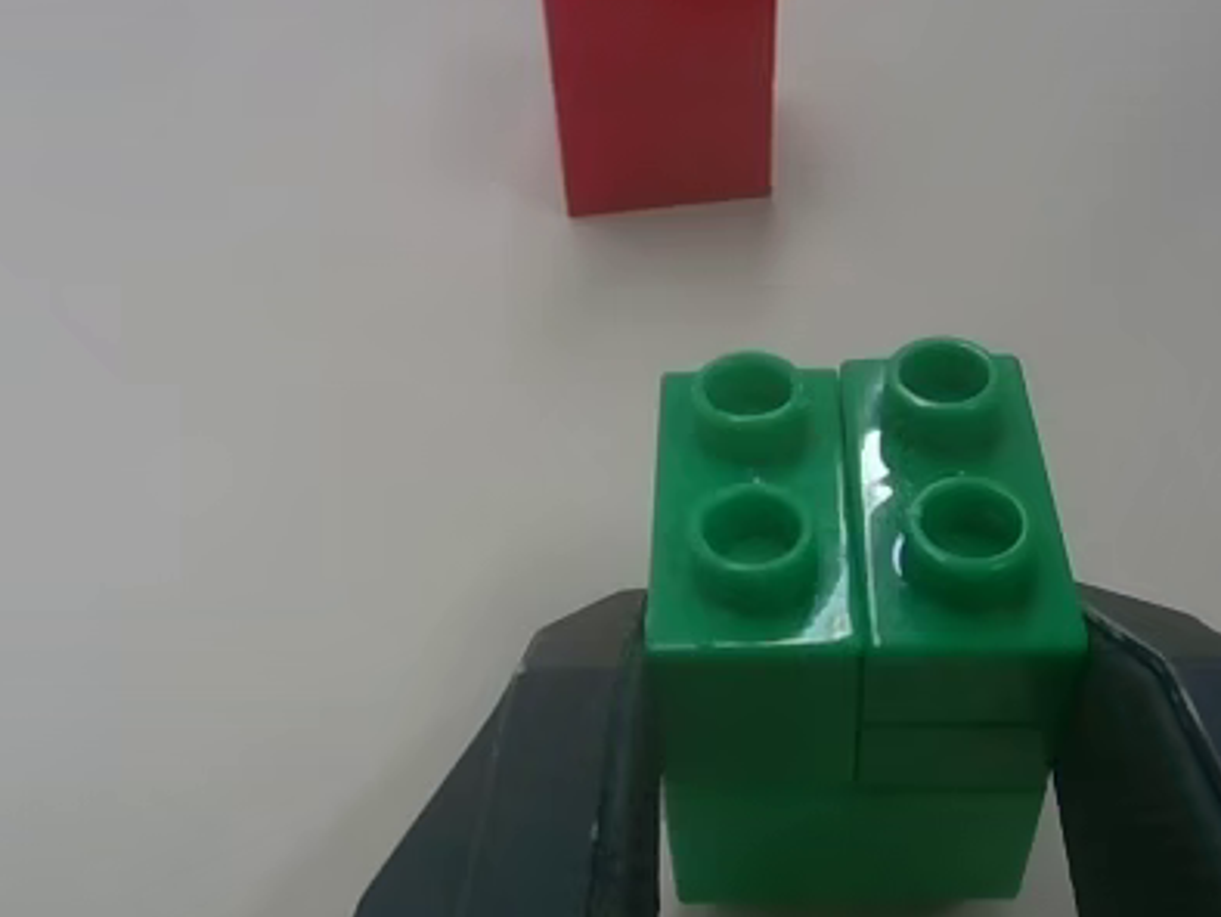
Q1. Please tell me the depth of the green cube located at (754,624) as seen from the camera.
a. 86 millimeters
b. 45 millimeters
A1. a.

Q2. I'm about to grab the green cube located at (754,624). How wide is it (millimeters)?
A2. 15 millimeters

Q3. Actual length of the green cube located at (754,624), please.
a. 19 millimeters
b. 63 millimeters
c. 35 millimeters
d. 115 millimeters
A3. c.

